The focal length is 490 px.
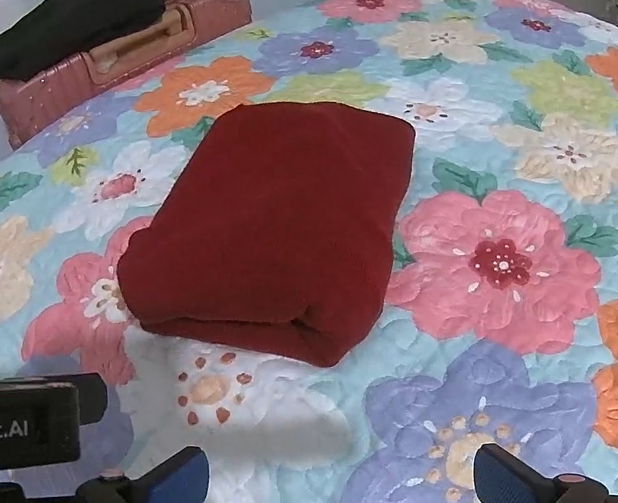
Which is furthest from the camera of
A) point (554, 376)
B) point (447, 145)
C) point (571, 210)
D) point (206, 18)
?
point (206, 18)

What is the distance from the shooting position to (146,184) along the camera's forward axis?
44.9 cm

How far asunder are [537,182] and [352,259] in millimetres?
217

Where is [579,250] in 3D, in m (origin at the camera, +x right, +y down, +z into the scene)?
(0.201, -0.007, 0.332)

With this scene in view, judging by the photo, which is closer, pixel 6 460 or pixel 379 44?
pixel 6 460

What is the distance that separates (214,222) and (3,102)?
55.6 cm

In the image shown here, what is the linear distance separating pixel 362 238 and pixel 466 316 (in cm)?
8.4

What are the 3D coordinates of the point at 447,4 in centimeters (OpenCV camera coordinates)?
(21.3, -40.9, 71.2)

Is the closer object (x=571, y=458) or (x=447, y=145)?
(x=571, y=458)

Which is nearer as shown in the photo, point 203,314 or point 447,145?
point 203,314

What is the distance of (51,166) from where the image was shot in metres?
0.509

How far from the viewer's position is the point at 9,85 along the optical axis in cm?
59.5

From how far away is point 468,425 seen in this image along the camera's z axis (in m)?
0.249

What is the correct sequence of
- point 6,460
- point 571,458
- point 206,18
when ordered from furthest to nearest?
point 206,18, point 571,458, point 6,460

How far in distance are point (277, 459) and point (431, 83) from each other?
0.435m

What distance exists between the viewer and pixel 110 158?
0.496 m

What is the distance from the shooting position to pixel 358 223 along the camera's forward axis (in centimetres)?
30.3

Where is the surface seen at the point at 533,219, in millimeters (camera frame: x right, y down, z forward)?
(175, -30, 362)

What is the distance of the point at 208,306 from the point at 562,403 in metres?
0.213

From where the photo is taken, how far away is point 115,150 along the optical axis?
504 mm

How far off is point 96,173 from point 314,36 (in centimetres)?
35.2

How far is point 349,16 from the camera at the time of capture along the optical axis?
694mm

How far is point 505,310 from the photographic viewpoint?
11.89 inches
